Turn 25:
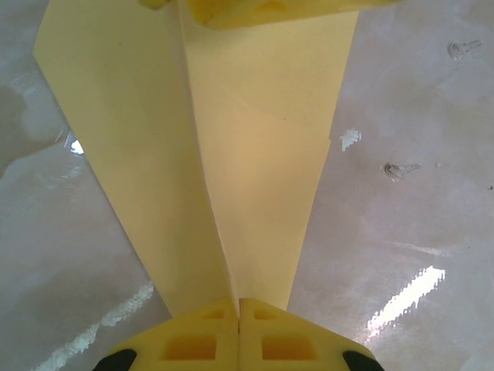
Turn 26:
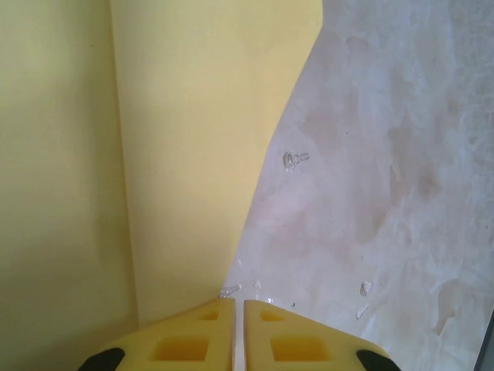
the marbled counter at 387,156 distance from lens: 16.5cm
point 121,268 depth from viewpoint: 7.8cm
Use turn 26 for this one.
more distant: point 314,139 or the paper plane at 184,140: Point 314,139
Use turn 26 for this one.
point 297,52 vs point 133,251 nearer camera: Point 133,251
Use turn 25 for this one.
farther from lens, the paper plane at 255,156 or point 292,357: The paper plane at 255,156
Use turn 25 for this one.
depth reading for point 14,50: 10.0cm
